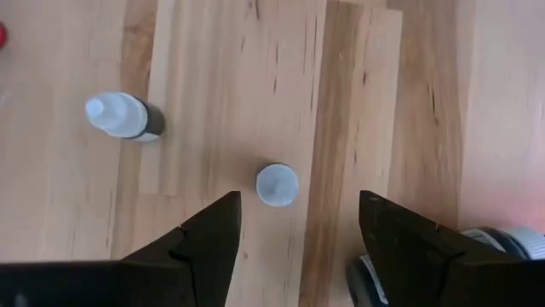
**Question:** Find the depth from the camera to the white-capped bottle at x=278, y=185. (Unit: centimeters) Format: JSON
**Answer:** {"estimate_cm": 11.1}

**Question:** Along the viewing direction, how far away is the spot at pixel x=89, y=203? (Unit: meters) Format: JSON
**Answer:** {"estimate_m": 0.137}

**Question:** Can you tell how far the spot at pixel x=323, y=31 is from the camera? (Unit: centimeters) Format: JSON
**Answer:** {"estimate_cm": 14.9}

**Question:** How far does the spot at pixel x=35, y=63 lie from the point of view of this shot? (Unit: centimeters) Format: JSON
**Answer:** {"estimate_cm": 13.4}

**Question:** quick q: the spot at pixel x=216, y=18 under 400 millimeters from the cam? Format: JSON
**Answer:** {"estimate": true}

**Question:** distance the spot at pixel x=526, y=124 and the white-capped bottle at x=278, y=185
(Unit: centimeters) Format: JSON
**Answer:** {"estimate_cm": 15.8}

